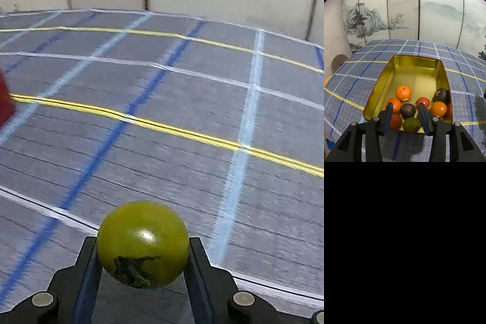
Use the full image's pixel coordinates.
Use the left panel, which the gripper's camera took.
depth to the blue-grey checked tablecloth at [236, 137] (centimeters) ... 22.9
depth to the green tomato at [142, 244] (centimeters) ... 9.8
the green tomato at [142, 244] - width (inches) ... 1.4
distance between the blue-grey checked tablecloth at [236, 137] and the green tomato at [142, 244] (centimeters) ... 16.3
